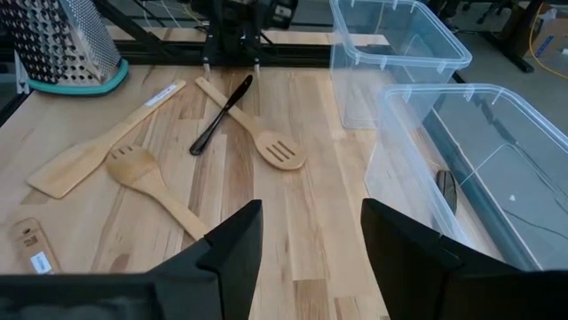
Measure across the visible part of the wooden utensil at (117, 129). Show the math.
Physical span ≈ 30.2 cm
Edge pixels: (40, 190), (182, 80)
Span in the image = sqrt((182 - 40)^2 + (190 - 80)^2) = 180 px
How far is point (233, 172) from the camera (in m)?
0.436
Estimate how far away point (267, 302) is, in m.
0.316
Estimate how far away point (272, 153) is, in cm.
46.6
